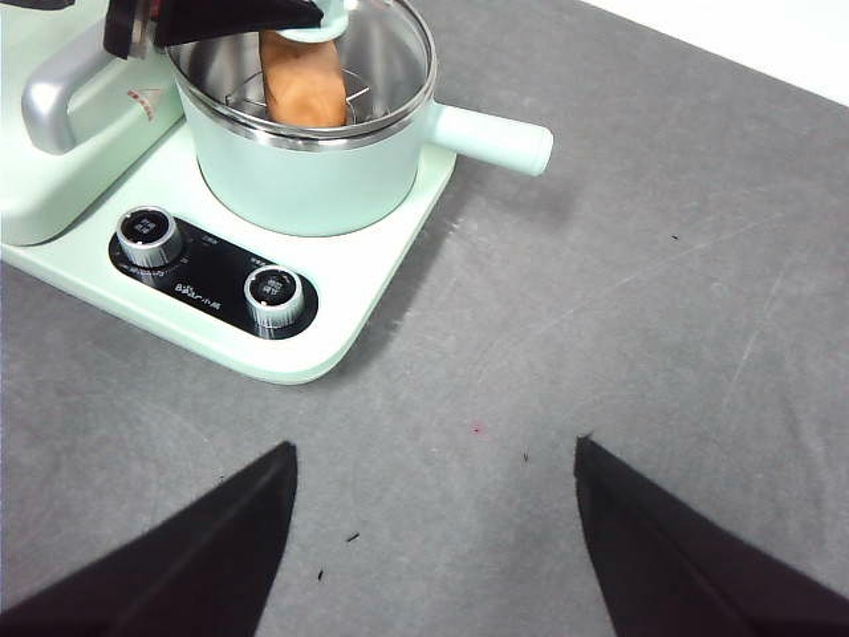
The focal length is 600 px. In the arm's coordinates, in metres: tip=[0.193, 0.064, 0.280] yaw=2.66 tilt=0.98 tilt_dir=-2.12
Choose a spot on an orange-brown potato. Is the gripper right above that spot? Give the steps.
Orange-brown potato: pixel (303, 85)
Going straight down, the gripper lands at: (385, 631)
Gap right in the image ≈ -0.070 m
Gap up in the image ≈ 0.272 m
Image right, in the arm's axes = (cos(yaw), sin(yaw)) = (cos(2.66), sin(2.66)) = (-0.886, 0.463)
Image up, in the arm's axes = (-sin(yaw), cos(yaw)) = (-0.463, -0.886)
Move = gap right × image right + gap up × image up = -0.070 × (-0.886, 0.463) + 0.272 × (-0.463, -0.886) = (-0.064, -0.273) m
New position = tip + move = (0.193, 0.064) + (-0.064, -0.273) = (0.129, -0.209) m
Distance to move = √((-0.064)² + (-0.273)²) = 0.280 m
Lined up (within 0.02 m)? 0.280 ≥ 0.02, so no
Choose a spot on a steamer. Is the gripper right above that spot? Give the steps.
Steamer: pixel (304, 173)
Going straight down, the gripper lands at: (385, 631)
Gap right in the image ≈ -0.064 m
Gap up in the image ≈ 0.217 m
Image right, in the arm's axes = (cos(yaw), sin(yaw)) = (cos(2.66), sin(2.66)) = (-0.886, 0.463)
Image up, in the arm's axes = (-sin(yaw), cos(yaw)) = (-0.463, -0.886)
Move = gap right × image right + gap up × image up = -0.064 × (-0.886, 0.463) + 0.217 × (-0.463, -0.886) = (-0.044, -0.222) m
New position = tip + move = (0.193, 0.064) + (-0.044, -0.222) = (0.149, -0.158) m
Distance to move = √((-0.044)² + (-0.222)²) = 0.226 m
Lined up (within 0.02 m)? 0.226 ≥ 0.02, so no
